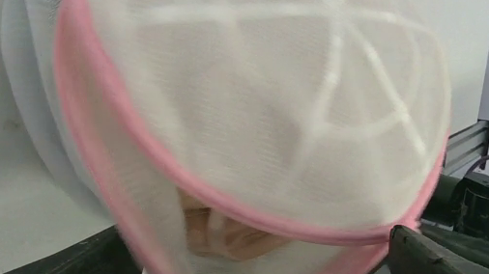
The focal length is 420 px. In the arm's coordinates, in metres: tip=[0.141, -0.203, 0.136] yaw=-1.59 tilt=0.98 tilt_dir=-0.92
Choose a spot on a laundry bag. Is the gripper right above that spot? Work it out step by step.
Laundry bag: at (244, 83)
Where the gripper would land: (263, 231)
Offset right in the picture ≈ -0.011 m
Offset up in the picture ≈ 0.053 m
Picture right, in the arm's axes = (cos(yaw), sin(yaw)) = (cos(-1.59), sin(-1.59)) = (-0.019, -1.000)
Picture up, in the arm's axes = (-sin(yaw), cos(yaw)) = (1.000, -0.019)
Move = offset right × picture right + offset up × picture up = -0.011 × (-0.019, -1.000) + 0.053 × (1.000, -0.019) = (0.053, 0.010) m
New position = tip + move = (0.141, -0.203) + (0.053, 0.010) = (0.194, -0.193) m
Distance to move = √(0.053² + 0.010²) = 0.054 m
Lined up (within 0.02 m)? 0.054 ≥ 0.02, so no
